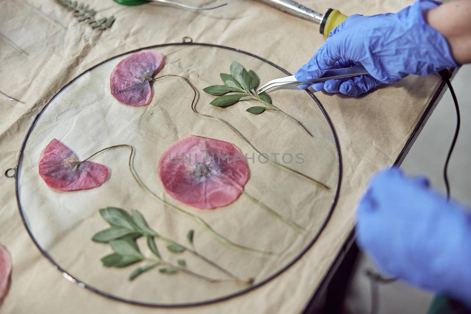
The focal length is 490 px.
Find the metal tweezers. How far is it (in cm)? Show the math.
Position in the image: (321, 78)
Edges: (256, 90), (366, 70)
Size in the image = √((366 − 256)² + (90 − 70)²) = 112 px
True size ≈ 10.7 cm
Distance = focal length × true size ÷ size in the image = 490 × 10.7 ÷ 112 = 46.8 cm
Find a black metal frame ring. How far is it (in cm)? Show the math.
Position in the image: (198, 303)
Edges: (19, 209), (339, 167)
Size in the image = √((339 − 19)² + (209 − 167)²) = 323 px
True size ≈ 27.1 cm
Distance = focal length × true size ÷ size in the image = 490 × 27.1 ÷ 323 = 41.1 cm
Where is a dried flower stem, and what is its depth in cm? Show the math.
Position in the image: (174, 206)
Edges: (100, 149), (270, 254)
Size in the image = √((270 − 100)² + (254 − 149)²) = 200 px
True size ≈ 17.2 cm
Distance = focal length × true size ÷ size in the image = 490 × 17.2 ÷ 200 = 42.1 cm
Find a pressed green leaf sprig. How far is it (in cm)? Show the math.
Position in the image: (133, 254)
Edges: (100, 231), (248, 283)
Size in the image = √((248 − 100)² + (283 − 231)²) = 157 px
True size ≈ 13.3 cm
Distance = focal length × true size ÷ size in the image = 490 × 13.3 ÷ 157 = 41.5 cm
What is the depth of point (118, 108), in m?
0.483
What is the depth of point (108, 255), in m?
0.405
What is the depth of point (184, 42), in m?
0.535
